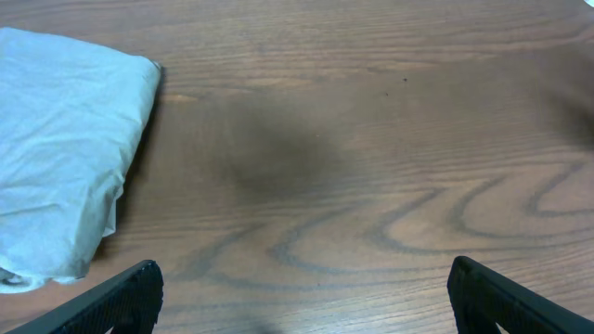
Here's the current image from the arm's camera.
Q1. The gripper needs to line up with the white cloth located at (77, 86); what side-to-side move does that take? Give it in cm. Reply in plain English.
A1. The sideways correction needed to align the end effector with the white cloth located at (77, 86) is 25.1 centimetres to the left.

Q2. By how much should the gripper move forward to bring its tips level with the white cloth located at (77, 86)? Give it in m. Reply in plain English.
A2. The approach depth from the fingertips to the white cloth located at (77, 86) is about 0.271 metres.

